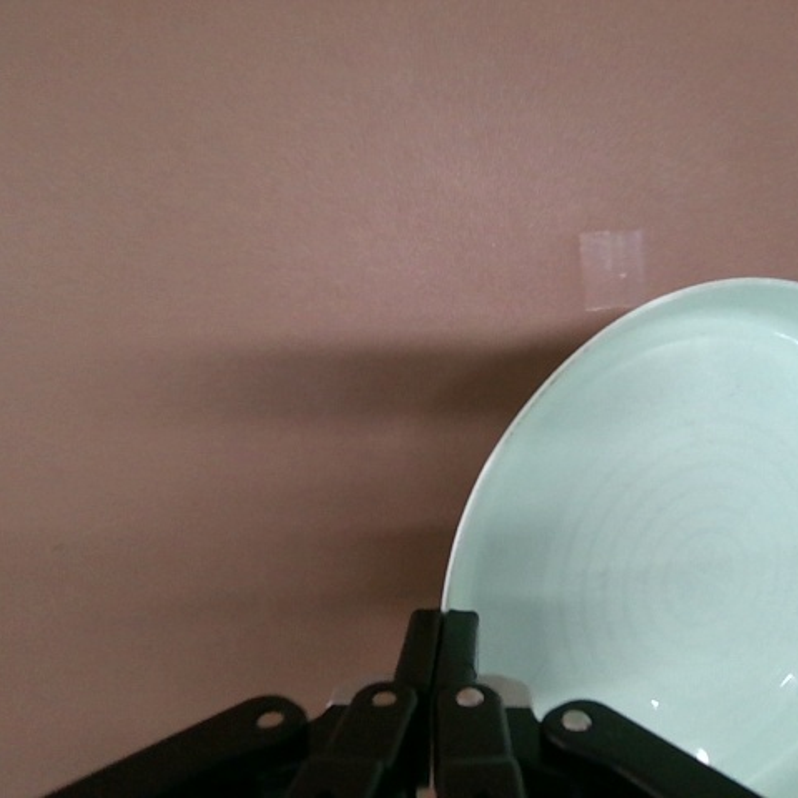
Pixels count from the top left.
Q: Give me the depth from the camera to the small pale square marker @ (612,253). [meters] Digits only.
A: 0.245
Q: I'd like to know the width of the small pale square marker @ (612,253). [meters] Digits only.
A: 0.024
